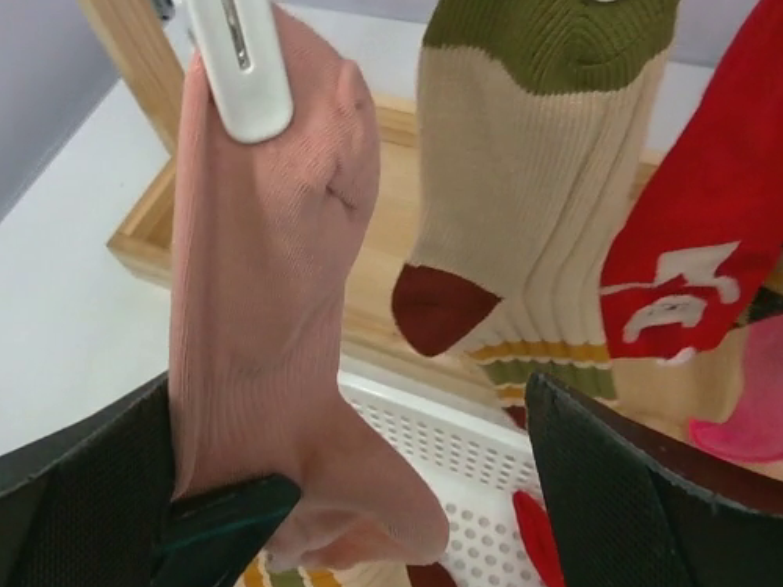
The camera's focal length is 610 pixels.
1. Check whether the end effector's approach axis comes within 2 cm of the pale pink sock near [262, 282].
No.
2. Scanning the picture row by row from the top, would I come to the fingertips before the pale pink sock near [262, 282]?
No.
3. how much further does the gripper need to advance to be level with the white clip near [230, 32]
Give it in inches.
1.0 in.
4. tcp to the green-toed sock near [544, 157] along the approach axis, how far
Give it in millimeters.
64 mm.
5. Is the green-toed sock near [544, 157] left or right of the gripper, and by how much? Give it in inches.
Right 2.2 in.
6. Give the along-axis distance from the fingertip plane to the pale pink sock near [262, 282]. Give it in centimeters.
0.7 cm.
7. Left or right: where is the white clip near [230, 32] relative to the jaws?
Left.
